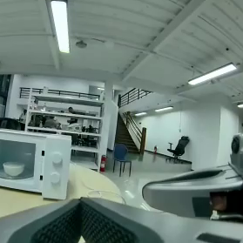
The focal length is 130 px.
distance camera to the bowl @ (12, 169)	0.41m.
the bowl @ (12, 169) to the spot at (3, 69) dist	4.19m.
sensor-to-spot at (88, 21) distance	1.95m.
depth of the spot at (106, 32)	2.28m.
the spot at (178, 31) distance from lens	2.01m.
